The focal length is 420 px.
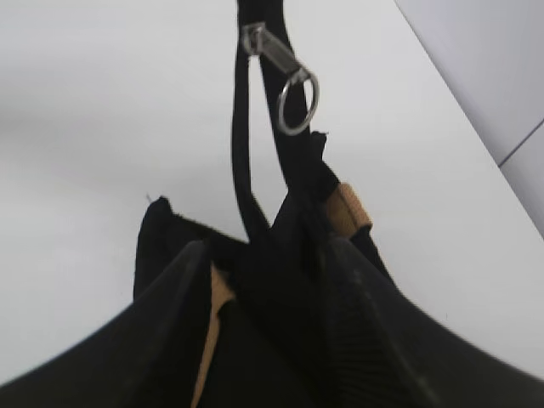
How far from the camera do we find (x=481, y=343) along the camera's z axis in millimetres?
366

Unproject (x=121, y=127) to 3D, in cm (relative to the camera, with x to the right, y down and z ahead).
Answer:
(-16.8, -6.7, 46.1)

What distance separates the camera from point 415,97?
1.724ft

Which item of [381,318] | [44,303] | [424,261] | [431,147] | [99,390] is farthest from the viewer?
[431,147]

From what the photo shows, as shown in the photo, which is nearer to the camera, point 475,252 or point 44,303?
point 44,303

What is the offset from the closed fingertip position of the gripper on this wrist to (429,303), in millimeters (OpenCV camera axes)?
(143, 80, 262)

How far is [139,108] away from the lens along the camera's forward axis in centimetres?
47.9

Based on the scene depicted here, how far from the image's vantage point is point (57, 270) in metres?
0.369

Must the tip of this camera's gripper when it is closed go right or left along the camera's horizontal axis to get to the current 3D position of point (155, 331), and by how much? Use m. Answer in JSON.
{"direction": "left", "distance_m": 0.020}

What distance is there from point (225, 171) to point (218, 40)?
21.2cm

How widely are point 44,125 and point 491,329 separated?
489mm

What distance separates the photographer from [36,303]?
352mm

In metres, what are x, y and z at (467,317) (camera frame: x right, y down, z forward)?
(0.175, 0.116, 0.380)

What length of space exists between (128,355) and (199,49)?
0.521 metres

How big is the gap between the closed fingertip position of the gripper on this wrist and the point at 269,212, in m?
0.292

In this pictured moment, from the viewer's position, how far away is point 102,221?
1.307 feet

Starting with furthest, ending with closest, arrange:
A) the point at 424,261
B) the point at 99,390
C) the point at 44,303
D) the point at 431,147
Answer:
the point at 431,147
the point at 424,261
the point at 44,303
the point at 99,390

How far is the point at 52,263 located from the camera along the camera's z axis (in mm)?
372

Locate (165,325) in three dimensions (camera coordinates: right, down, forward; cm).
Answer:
(-2.0, 2.5, 7.7)

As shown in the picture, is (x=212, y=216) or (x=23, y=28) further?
(x=23, y=28)

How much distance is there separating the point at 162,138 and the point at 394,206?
26.0cm

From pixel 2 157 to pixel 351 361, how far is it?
0.448 meters

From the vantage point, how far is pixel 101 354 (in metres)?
0.068

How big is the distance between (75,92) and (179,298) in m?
0.468

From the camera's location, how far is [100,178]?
42.4cm

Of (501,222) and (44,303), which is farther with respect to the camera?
(501,222)

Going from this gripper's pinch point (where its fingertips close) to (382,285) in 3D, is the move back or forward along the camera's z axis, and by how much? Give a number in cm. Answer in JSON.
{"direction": "back", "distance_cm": 2.9}
